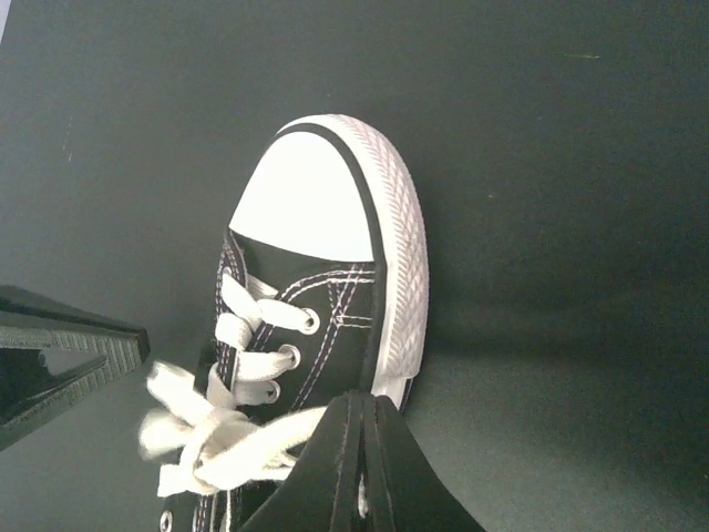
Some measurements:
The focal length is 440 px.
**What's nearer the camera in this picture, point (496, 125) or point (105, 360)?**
point (496, 125)

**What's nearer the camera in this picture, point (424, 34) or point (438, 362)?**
point (438, 362)

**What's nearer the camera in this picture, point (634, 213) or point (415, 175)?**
point (634, 213)

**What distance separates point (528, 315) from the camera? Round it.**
14 centimetres

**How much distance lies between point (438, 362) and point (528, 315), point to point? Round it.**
4 centimetres

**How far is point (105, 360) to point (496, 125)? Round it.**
20 centimetres

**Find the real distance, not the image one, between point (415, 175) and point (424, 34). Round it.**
6 centimetres

